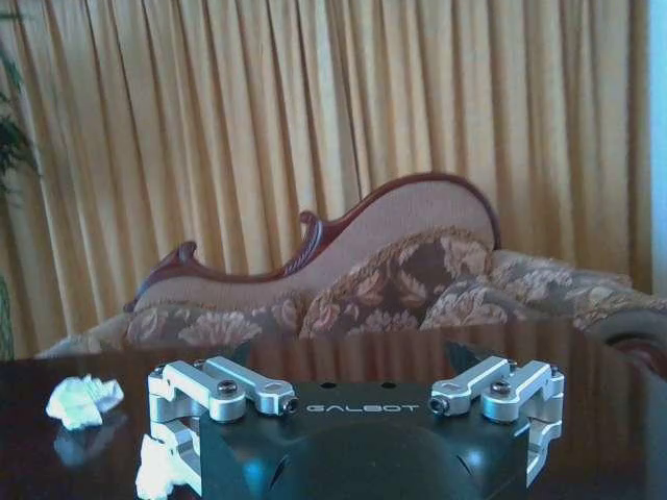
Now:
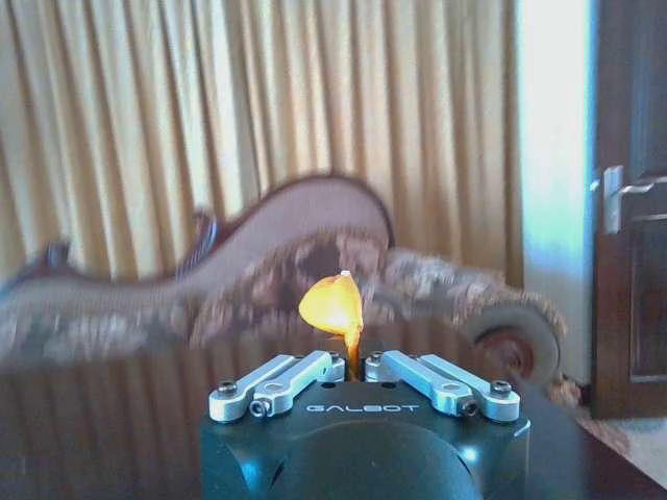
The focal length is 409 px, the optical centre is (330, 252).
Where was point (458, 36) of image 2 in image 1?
[572, 20]
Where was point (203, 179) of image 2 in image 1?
[308, 184]
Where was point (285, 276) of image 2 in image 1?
[389, 276]
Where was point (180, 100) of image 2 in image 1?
[287, 111]
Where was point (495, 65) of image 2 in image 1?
[618, 45]
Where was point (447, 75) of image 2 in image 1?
[559, 63]
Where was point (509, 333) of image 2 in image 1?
[639, 342]
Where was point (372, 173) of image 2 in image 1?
[475, 172]
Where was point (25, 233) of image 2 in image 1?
[158, 236]
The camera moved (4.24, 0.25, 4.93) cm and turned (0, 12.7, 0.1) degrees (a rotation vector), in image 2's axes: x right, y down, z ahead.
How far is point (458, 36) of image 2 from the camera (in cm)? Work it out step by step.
Match in image 1: (572, 20)
Lens distortion: small
Corrected for the turn = (572, 20) rotated by (0, -12.7, -0.1) degrees = (462, 42)
Parallax in y = 42 - 36 = 6 px, too small to triangulate
Depth ≈ 224.4 cm
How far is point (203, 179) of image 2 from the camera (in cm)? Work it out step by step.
Match in image 1: (308, 184)
Lens distortion: small
Corrected for the turn = (308, 184) rotated by (0, -12.7, -0.1) degrees = (214, 182)
Parallax in x = 214 - 203 = 11 px
Pixels from centre = 214 - 330 = -116 px
Depth = (focal length * move right - pixels from centre * move ahead) / parallax = (409 * 4.24 - (-116) * 4.93) / 11 = (1734.16 - (-571.88)) / 11 = 2306.04 / 11 = 209.6 cm
